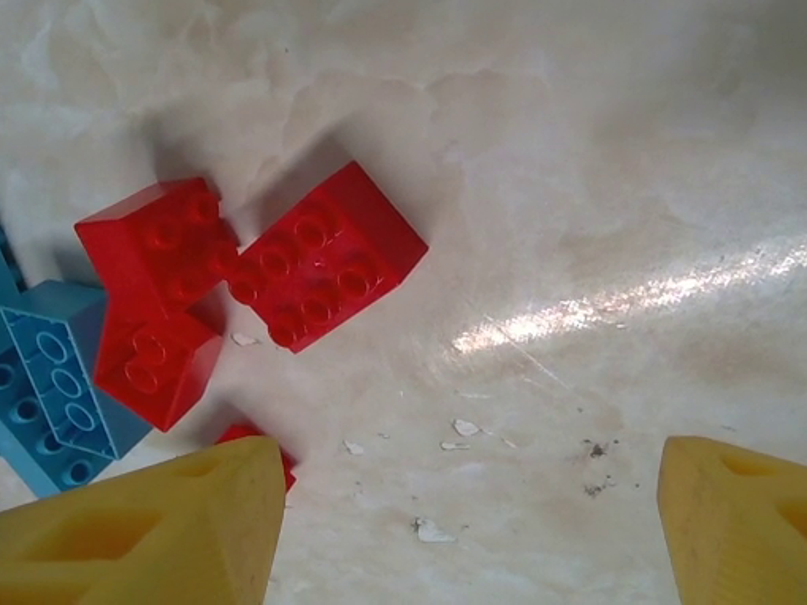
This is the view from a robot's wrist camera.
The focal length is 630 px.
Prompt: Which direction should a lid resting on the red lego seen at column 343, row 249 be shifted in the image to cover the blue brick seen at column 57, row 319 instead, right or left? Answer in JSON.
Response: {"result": "left"}

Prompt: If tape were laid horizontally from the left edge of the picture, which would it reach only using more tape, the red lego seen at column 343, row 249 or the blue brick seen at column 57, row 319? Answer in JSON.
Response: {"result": "the red lego"}

